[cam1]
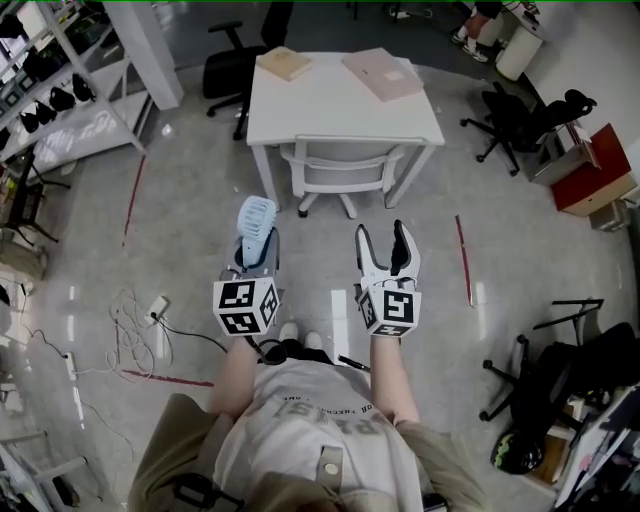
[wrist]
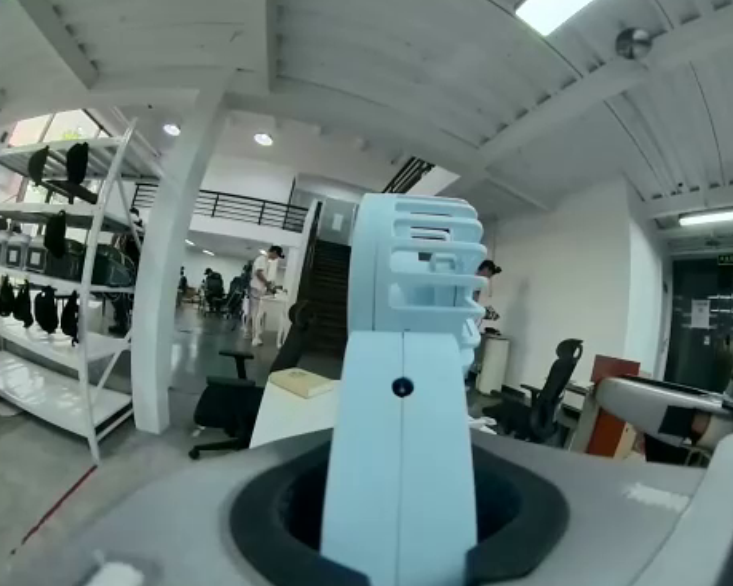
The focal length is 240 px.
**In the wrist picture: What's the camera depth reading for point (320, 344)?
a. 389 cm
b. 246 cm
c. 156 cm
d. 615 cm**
a

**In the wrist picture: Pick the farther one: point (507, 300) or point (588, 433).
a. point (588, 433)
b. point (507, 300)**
b

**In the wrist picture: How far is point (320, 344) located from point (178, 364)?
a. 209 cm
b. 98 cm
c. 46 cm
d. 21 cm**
a

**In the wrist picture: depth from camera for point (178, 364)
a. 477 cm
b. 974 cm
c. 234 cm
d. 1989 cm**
c

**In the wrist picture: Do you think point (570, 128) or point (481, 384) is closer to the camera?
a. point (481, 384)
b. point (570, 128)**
b

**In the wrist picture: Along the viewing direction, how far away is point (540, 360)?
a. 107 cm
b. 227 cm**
b

